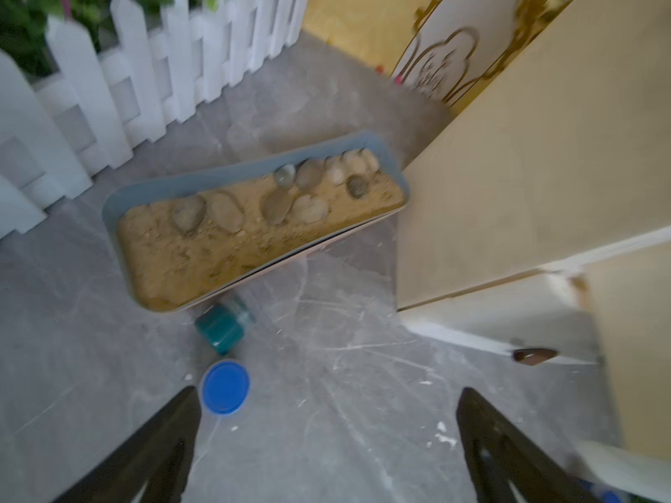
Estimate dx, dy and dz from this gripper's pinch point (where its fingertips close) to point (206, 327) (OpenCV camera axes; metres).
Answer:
(-0.089, 0.003, 0.103)

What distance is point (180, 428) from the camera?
0.085 m

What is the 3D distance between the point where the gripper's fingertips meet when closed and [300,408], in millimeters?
159

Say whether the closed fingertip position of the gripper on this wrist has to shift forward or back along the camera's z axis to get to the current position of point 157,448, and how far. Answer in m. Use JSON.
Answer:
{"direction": "back", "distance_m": 0.022}

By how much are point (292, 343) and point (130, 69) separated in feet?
0.748

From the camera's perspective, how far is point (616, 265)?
155mm

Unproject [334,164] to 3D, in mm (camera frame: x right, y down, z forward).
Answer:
(-2, -83, 285)

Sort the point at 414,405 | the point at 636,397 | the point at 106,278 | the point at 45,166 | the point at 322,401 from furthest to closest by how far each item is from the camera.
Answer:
1. the point at 414,405
2. the point at 322,401
3. the point at 106,278
4. the point at 45,166
5. the point at 636,397

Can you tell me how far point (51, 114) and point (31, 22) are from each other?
47 mm

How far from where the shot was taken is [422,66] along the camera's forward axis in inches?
17.48

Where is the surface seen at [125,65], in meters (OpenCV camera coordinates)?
(-0.142, -0.118, 0.181)

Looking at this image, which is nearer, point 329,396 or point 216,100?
point 329,396

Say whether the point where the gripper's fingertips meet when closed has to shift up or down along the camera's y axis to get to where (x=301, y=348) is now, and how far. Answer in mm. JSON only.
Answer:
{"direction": "down", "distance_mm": 33}

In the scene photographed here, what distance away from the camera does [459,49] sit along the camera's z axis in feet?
1.367

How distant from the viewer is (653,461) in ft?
0.394

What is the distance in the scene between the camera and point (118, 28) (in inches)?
6.33

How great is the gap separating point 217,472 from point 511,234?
0.259 m

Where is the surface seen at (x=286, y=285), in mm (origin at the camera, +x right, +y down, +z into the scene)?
(-47, 29, 262)

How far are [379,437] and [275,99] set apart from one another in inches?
13.67

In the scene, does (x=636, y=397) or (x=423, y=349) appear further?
(x=423, y=349)

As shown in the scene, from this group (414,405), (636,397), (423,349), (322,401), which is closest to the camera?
(636,397)

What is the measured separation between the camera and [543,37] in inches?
8.35

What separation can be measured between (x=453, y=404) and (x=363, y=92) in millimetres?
379

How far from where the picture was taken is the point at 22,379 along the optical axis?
17.3 centimetres

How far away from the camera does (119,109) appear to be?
0.201m

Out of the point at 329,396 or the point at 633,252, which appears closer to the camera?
the point at 633,252

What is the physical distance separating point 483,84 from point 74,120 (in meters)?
0.525
